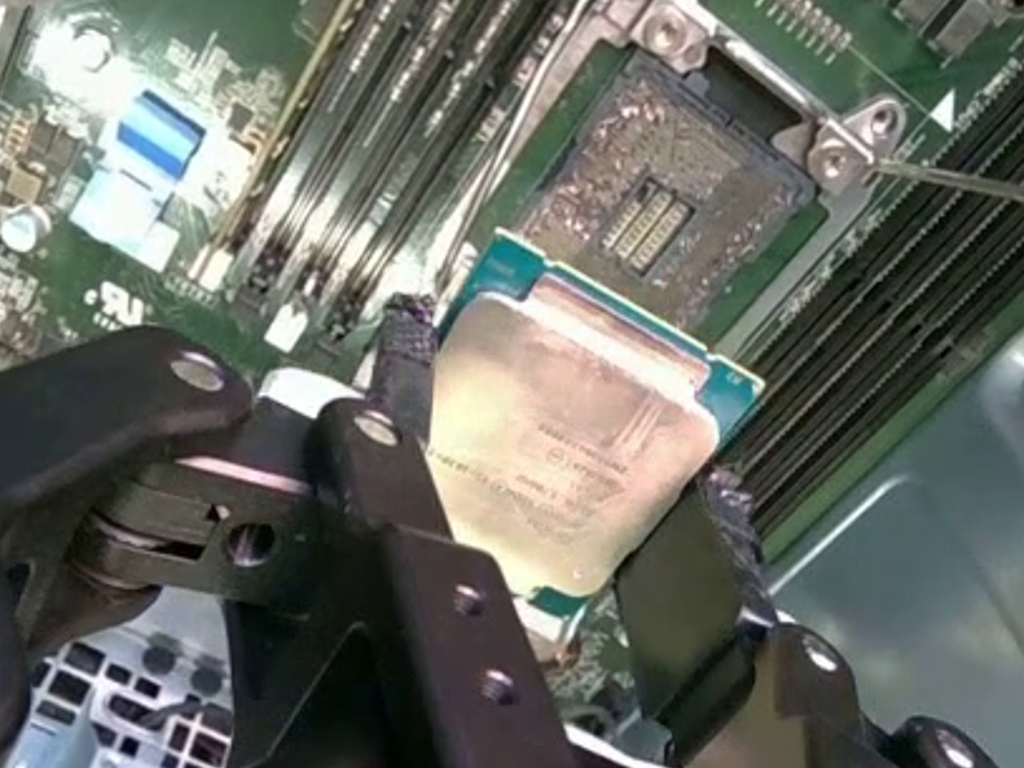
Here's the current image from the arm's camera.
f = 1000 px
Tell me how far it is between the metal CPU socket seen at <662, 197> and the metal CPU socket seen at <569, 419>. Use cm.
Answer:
10.2cm.
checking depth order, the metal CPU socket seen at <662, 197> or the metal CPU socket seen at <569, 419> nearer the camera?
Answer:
The metal CPU socket seen at <569, 419>.
